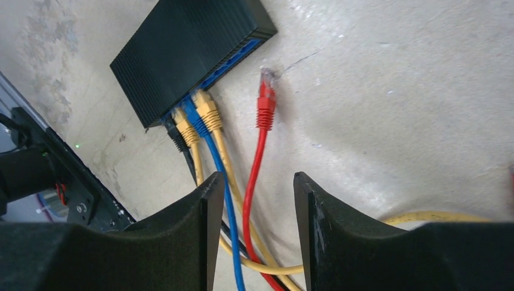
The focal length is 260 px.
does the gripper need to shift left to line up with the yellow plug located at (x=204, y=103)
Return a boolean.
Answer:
True
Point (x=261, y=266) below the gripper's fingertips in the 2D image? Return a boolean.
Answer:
True
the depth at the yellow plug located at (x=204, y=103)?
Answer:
Around 20.7 centimetres
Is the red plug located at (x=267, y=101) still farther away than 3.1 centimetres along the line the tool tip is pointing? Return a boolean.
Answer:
True
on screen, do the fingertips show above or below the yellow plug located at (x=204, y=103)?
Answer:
Below
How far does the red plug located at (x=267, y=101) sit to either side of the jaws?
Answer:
0.6 centimetres right
